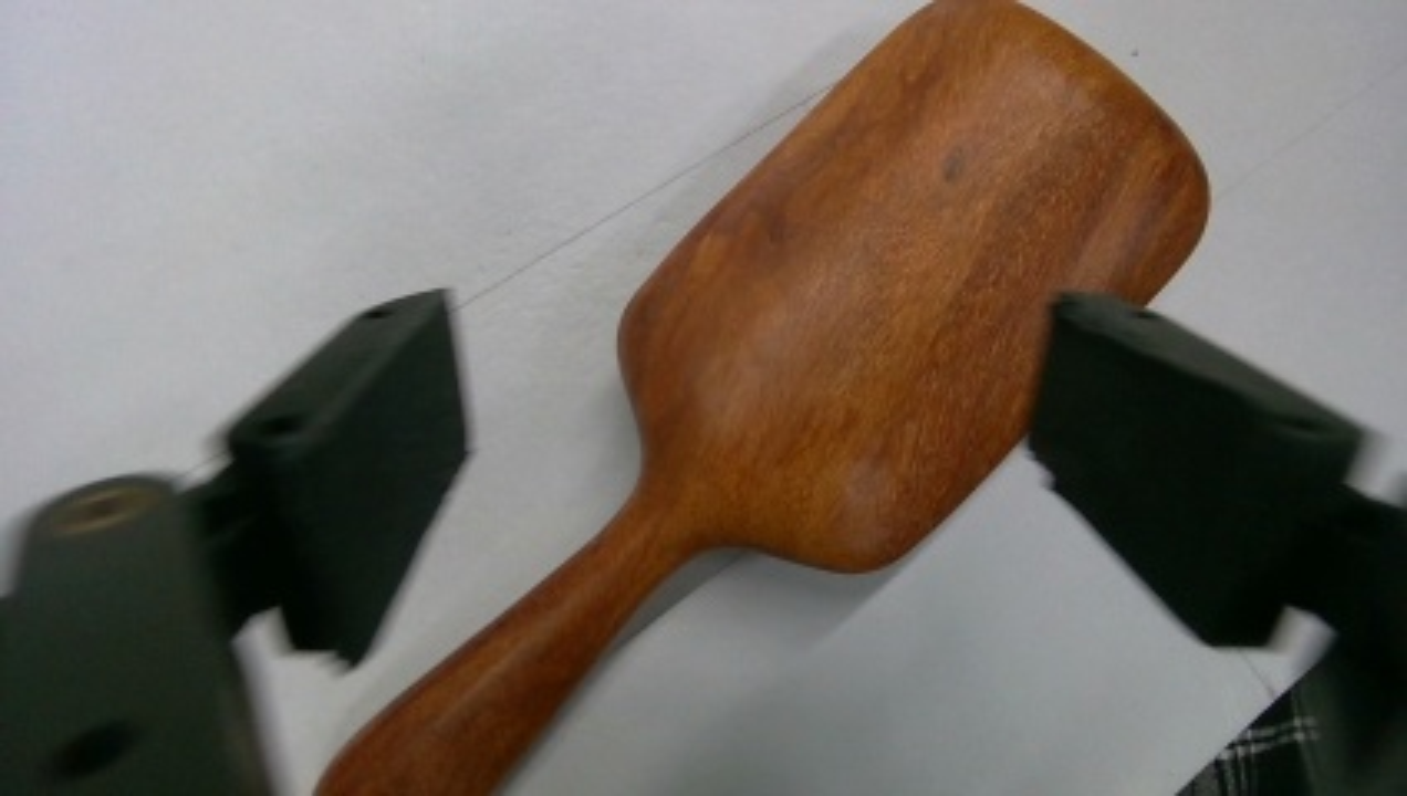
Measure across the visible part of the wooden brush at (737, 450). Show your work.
Actual size ≈ 7.3 cm
Opposite edges: (621, 333), (860, 573)
Size in pixels = √((860 - 621)² + (573 - 333)²) = 339 px
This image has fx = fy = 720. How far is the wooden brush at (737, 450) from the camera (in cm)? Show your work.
Distance from the camera = focal length × actual size / size in pixels = 720 × 7.3 / 339 = 15.5 cm
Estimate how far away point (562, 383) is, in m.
0.185
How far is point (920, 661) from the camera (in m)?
0.177
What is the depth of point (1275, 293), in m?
0.206
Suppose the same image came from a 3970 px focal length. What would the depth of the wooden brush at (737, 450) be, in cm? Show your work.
Distance from the camera = focal length × actual size / size in pixels = 3970 × 7.3 / 339 = 85.5 cm
